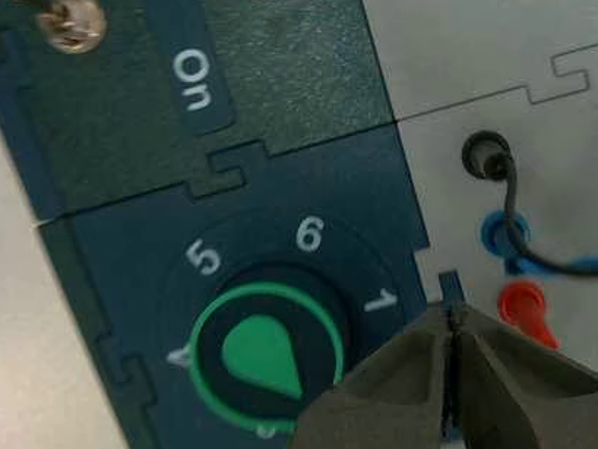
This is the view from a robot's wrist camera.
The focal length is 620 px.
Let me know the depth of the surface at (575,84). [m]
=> Approximately 0.16 m.
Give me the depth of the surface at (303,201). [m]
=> Approximately 0.18 m.
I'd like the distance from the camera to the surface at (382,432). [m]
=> Approximately 0.08 m.
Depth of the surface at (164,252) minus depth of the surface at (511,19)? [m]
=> Approximately 0.03 m.
